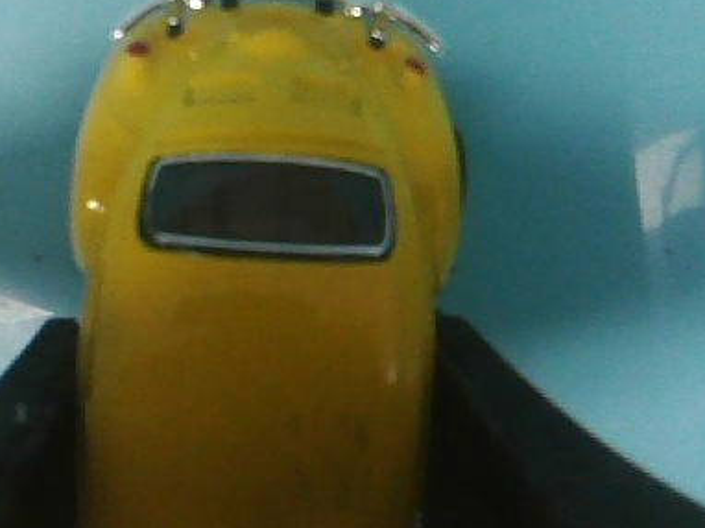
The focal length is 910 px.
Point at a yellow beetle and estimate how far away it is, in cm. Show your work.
Position in the image: (264, 202)
Opposite edges: (84, 315), (433, 323)
Span in the image = √((433 − 84)² + (323 − 315)²) = 349 px
Physical span ≈ 3.5 cm
Depth = focal length × physical span / span in the image = 910 × 3.5 / 349 = 9.1 cm
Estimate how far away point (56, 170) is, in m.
0.135
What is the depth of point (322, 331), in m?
0.084
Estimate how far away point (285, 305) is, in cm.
8.4
